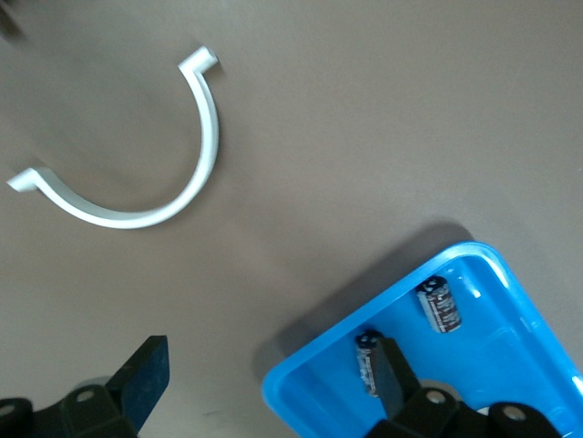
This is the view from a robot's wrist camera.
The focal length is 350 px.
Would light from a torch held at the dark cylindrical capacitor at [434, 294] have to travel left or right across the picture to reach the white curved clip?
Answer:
left
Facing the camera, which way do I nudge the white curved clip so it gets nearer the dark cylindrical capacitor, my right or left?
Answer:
left
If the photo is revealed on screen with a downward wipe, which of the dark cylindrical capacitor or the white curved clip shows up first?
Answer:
the white curved clip
